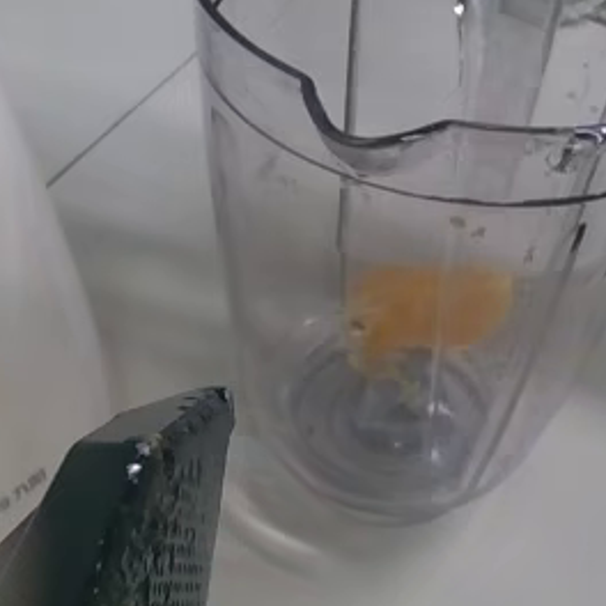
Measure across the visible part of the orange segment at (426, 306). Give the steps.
True span ≈ 4.1 cm
Edge pixels: (349, 322), (513, 289)
Span in the image = √((513 − 349)² + (322 − 289)²) = 167 px
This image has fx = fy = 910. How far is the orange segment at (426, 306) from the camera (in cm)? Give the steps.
Distance from the camera = focal length × true span / span in the image = 910 × 4.1 / 167 = 22.3 cm
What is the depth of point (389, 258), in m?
0.199
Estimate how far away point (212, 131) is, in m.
0.206
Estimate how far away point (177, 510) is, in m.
0.080
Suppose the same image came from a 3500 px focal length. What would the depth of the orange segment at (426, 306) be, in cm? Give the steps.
Distance from the camera = focal length × true span / span in the image = 3500 × 4.1 / 167 = 85.9 cm
